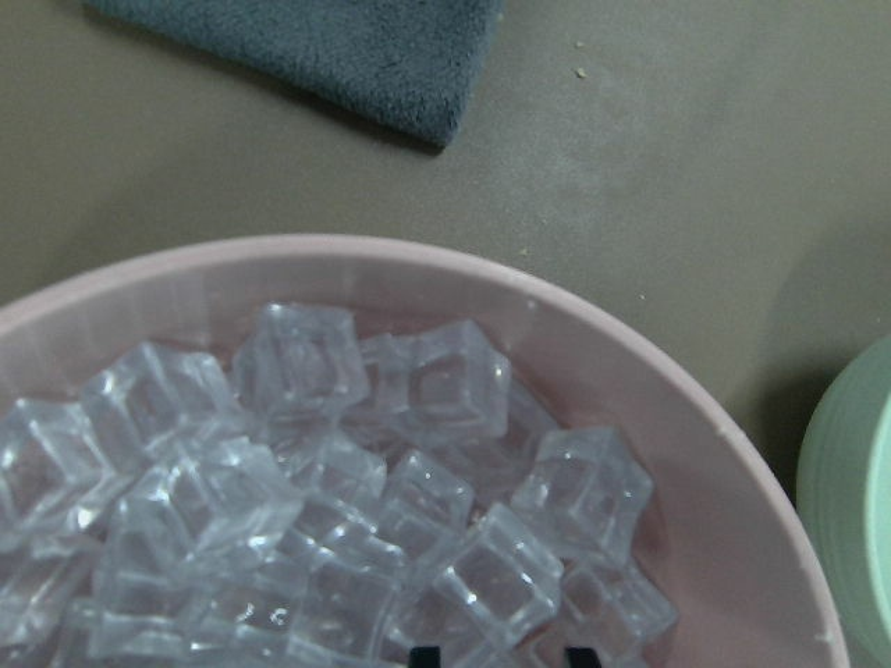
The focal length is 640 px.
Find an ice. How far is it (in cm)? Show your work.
Position in the image: (564, 486)
Edges: (560, 555), (604, 427)
Size in the image = sqrt((604 - 560)^2 + (555 - 427)^2) = 135 px
Real size: about 3.8 cm
Depth = focal length * real size / size in the image = 640 * 3.8 / 135 = 18.0 cm
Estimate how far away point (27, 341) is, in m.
0.14
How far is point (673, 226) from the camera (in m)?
0.24
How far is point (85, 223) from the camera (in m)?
0.19
